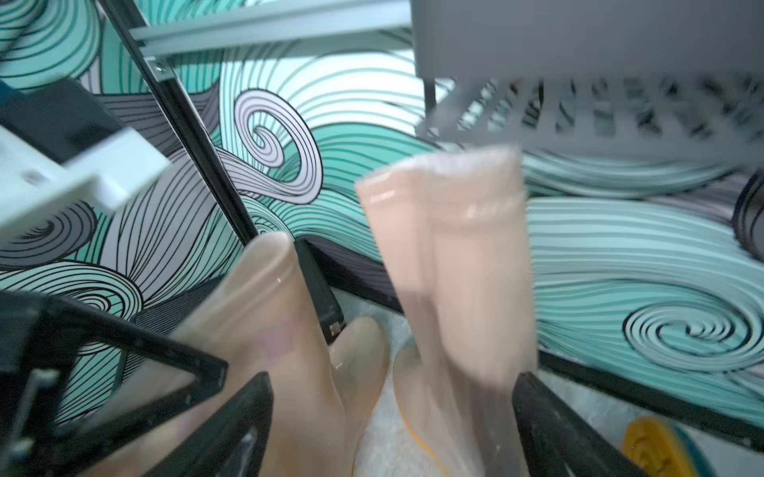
my fingertips and the beige boot near (256, 323): how far apart?
1: 105.1 centimeters 2: 49.2 centimeters 3: 23.0 centimeters 4: 10.8 centimeters
4
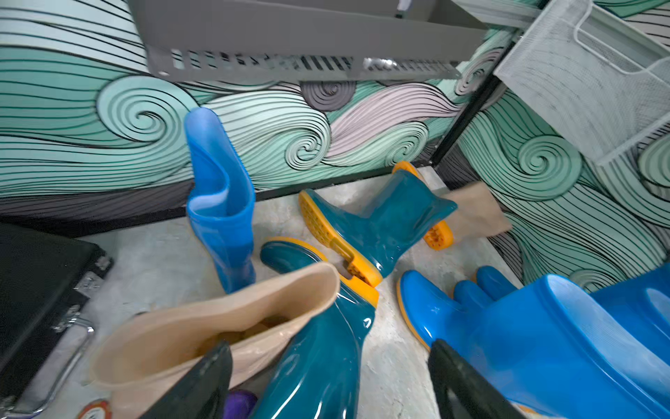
my fingertips and the dark teal glossy boot near (371, 236): how far apart?
1: 10.7 centimeters 2: 39.9 centimeters 3: 20.6 centimeters
2
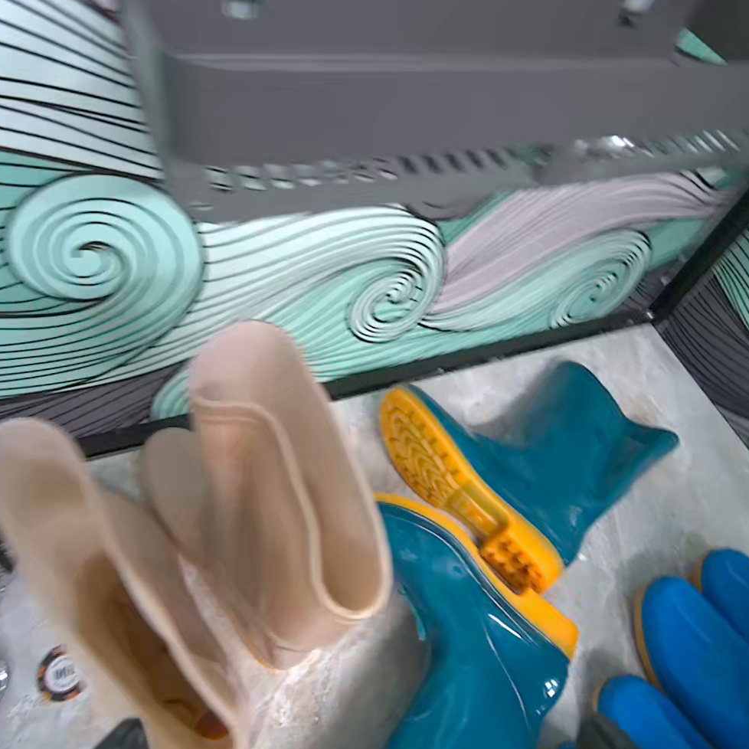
my fingertips and the beige boot near (17, 465): how far apart?
1: 20.3 centimeters 2: 13.7 centimeters
1
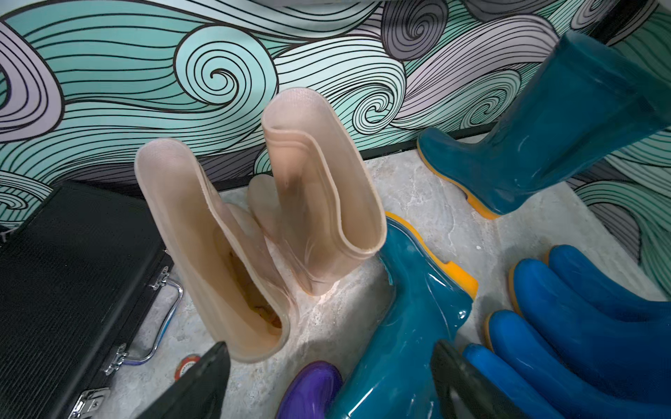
my fingertips and the metal handle near (120, 360): how far apart?
1: 38.4 centimeters 2: 59.3 centimeters
1
